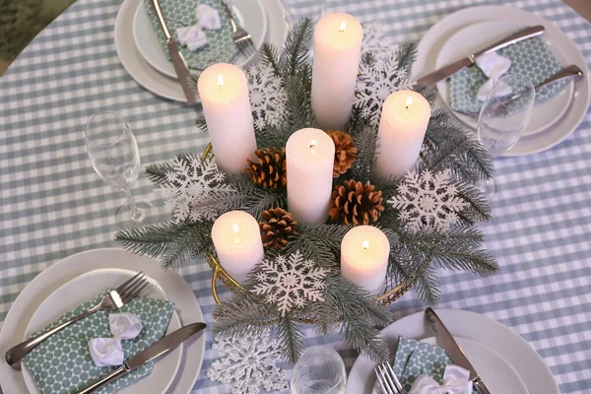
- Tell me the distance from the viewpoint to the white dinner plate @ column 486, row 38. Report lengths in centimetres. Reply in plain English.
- From the lens, the white dinner plate @ column 486, row 38 is about 144.0 centimetres away.
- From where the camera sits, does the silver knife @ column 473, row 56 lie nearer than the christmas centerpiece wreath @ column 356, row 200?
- no
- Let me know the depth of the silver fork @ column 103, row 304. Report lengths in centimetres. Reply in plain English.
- The silver fork @ column 103, row 304 is at a depth of 124.2 centimetres.
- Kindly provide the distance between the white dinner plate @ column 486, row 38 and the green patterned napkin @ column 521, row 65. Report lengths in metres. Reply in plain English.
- Straight-line distance, the white dinner plate @ column 486, row 38 to the green patterned napkin @ column 521, row 65: 0.072 metres.
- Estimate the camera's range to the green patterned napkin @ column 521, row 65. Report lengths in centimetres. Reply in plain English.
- The green patterned napkin @ column 521, row 65 lies at roughly 141.0 centimetres from the camera.
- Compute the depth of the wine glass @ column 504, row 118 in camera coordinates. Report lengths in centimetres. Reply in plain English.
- The camera is separated from the wine glass @ column 504, row 118 by 127.9 centimetres.
